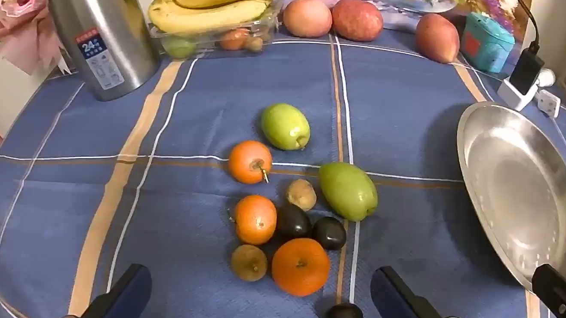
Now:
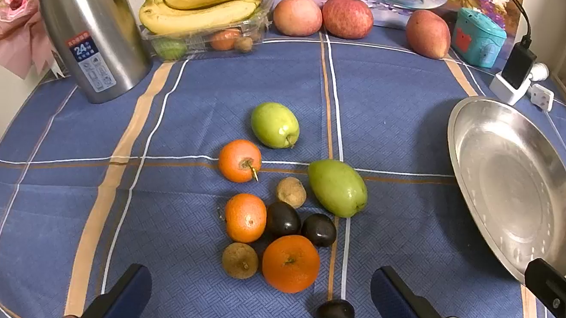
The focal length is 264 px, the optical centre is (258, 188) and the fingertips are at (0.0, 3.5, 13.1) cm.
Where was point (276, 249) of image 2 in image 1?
[286, 252]
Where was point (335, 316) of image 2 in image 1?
out of view
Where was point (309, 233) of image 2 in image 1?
[319, 236]
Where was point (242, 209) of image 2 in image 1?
[252, 210]
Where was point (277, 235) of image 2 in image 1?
[287, 238]
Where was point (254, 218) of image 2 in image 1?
[265, 220]
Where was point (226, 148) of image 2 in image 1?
[237, 149]
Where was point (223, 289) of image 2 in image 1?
[231, 291]
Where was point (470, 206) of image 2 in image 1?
[478, 211]
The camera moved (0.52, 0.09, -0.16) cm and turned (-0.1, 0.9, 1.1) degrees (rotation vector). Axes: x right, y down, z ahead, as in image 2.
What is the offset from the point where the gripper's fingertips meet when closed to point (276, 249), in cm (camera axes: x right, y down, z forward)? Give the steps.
Same point in image 1: (286, 252)
Lens distortion: small
With the camera's turn undone = (286, 252) rotated by (0.1, -0.9, -1.1) degrees = (283, 251)
Parallax in x = 283 - 276 = 7 px, too small to triangulate
Depth by eye: about 17.0 cm
Right of the camera = (x - centre x) * depth / focal length = (276 - 258) * 17.0 / 264 = 1.2 cm
Down from the camera = (y - centre y) * depth / focal length = (249 - 188) * 17.0 / 264 = 3.9 cm
Offset = (right, down, depth) - fingertips = (1.2, 3.9, 17.0) - (0.0, 3.5, 13.1) = (1.2, 0.4, 3.9) cm
If I closed now, would that point be between the fingertips? no
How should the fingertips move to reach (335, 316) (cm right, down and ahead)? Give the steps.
Same point in image 1: out of view, so can't triangulate
Depth by eye: about 15.2 cm
Right of the camera: about 5.0 cm
Down from the camera: about 8.4 cm
Offset = (right, down, depth) - fingertips = (5.0, 8.4, 15.2) - (0.0, 3.5, 13.1) = (5.0, 4.9, 2.1) cm
If I closed now, would that point be between the fingertips? no
